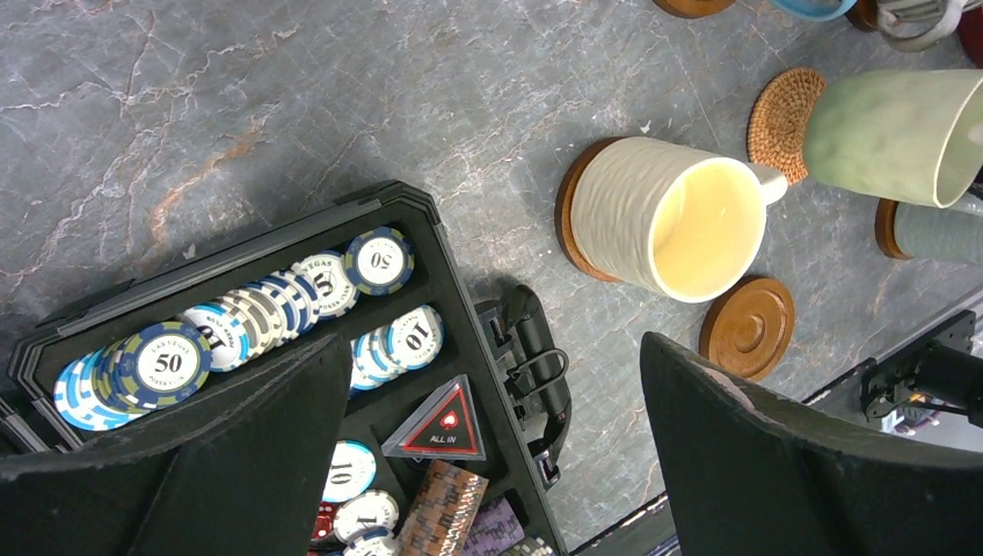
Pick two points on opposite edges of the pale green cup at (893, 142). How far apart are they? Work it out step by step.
Actual span ≈ 9.4 cm
Endpoints: (893, 71), (893, 199)
Apparent span = 199 − 71 = 128 px
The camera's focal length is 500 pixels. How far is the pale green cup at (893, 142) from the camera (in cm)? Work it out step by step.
Distance from the camera = focal length × actual span ÷ apparent span = 500 × 9.4 ÷ 128 = 36.7 cm
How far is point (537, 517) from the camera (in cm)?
37.0
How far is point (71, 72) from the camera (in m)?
0.240
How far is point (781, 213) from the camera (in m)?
0.457
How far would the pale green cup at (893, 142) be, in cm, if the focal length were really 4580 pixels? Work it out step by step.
Distance from the camera = focal length × actual span ÷ apparent span = 4580 × 9.4 ÷ 128 = 336.3 cm
